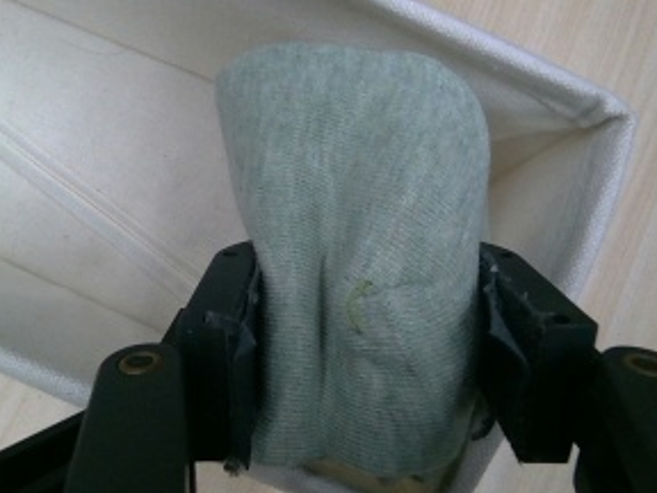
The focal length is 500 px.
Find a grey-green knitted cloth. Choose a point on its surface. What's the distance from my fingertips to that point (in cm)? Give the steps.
Where the fingertips would meet: pixel (361, 288), depth ≈ 11.4 cm
Grey-green knitted cloth: pixel (354, 126), depth ≈ 8.8 cm
Forward = object depth − fingertip depth = 8.8 − 11.4 = -2.6 cm
Right of the fingertips ≈ -0.3 cm
Down from the fingertips ≈ -3.1 cm
Total distance = √(forward² + right² + down²) = √((-2.6)² + (-0.3)² + (-3.1)²) = 4.1 cm
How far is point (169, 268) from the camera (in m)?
0.196
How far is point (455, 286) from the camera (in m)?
0.084
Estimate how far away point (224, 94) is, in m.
0.095
